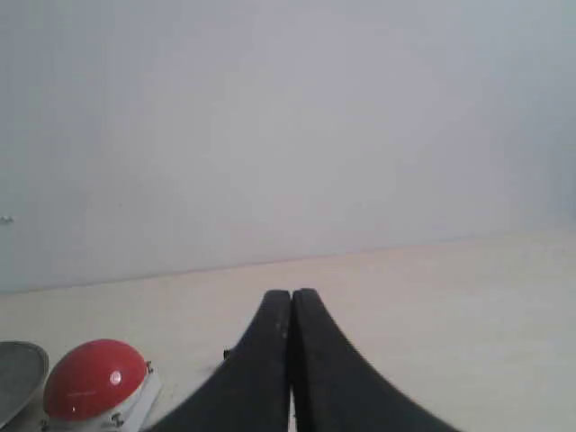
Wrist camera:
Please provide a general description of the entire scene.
The photograph shows a pale, light-coloured surface in front of a plain whitish wall. A red dome on a white base and part of a grey, rounded object are at the left, and a small black item lies farther to the right. The dark fingers of a gripper extend into the view from the bottom edge.
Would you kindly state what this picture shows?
The picture shows a dark gripper over a mostly empty pale surface, with a red dome-shaped object on a white base and a few other items towards the left.
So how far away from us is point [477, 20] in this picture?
59.5 cm.
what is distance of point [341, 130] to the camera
64.3 cm.
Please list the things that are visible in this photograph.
A red dome on a white base, part of a grey rounded object, a small black item, dark gripper fingers, a pale surface and a plain wall are visible.
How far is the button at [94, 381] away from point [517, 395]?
37.5 cm.
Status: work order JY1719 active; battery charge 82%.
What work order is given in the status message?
The work order given is JY1719.
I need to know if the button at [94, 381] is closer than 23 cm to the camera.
No.
